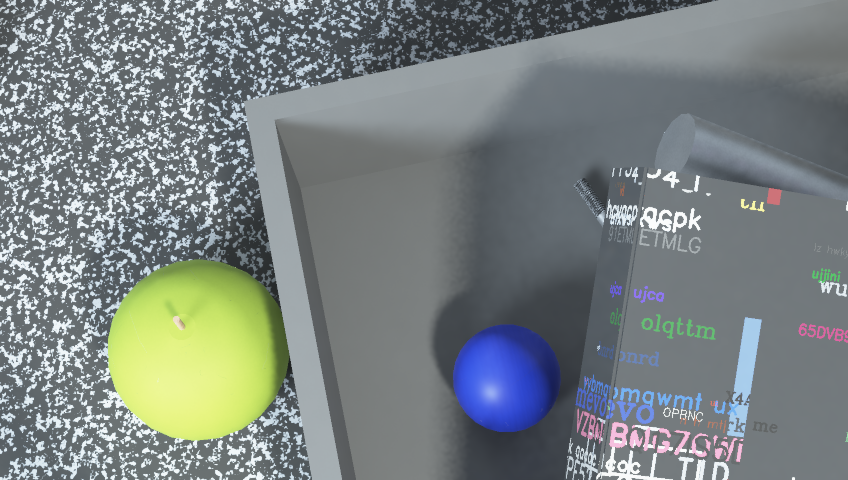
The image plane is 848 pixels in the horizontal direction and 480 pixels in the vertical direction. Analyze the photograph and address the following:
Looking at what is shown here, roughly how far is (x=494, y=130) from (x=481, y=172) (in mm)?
22

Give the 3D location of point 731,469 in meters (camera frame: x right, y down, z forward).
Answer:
(0.096, 0.072, 0.487)

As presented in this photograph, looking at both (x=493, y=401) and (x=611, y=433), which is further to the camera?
(x=493, y=401)

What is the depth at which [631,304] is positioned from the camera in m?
0.48

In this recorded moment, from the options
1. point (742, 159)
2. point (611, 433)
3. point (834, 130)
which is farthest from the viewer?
point (834, 130)

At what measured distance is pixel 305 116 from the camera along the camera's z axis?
0.59 m

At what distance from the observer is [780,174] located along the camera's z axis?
0.57 meters

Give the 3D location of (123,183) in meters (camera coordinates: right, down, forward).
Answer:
(-0.128, -0.024, 0.662)

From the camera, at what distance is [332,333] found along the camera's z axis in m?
0.63

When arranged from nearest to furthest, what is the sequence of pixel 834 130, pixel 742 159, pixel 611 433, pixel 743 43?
1. pixel 611 433
2. pixel 742 159
3. pixel 743 43
4. pixel 834 130

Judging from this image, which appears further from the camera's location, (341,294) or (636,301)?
(341,294)

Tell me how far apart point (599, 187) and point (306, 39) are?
144 mm

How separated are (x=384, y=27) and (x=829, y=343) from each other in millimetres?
267

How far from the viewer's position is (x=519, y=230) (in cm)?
64.1

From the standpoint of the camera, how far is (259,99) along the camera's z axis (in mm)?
588

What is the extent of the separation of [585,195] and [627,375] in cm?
16.9

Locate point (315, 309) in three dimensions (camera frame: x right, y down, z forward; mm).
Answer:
(-41, 26, 587)

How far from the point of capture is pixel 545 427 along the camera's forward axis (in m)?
0.61

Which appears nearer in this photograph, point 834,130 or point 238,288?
point 238,288

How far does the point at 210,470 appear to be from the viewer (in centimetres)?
61.9

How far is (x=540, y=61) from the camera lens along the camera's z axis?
0.59 metres

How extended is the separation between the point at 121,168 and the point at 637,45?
0.23 metres

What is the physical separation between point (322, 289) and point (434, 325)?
1.91 inches
